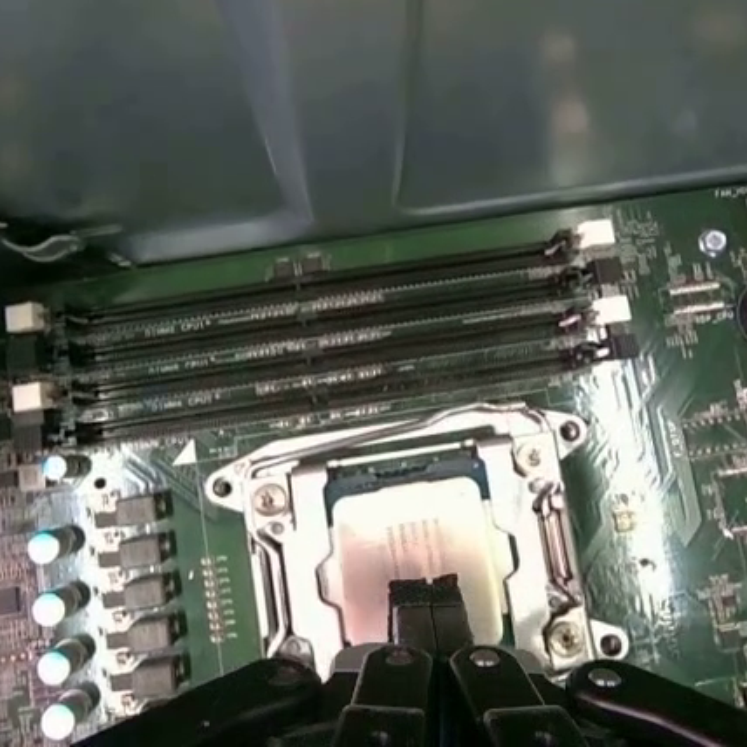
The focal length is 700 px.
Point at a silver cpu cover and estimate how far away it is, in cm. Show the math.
Pixel: (346, 520)
Edge pixels: (254, 586), (569, 530)
Size in pixels = √((569 - 254)² + (586 - 530)²) = 320 px
Physical size ≈ 8.2 cm
Depth = focal length × physical size / size in pixels = 700 × 8.2 / 320 = 17.9 cm
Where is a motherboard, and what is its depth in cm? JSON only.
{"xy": [70, 494], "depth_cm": 18.1}
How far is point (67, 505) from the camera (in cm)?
18.1
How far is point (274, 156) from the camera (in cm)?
14.4
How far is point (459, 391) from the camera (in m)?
0.188
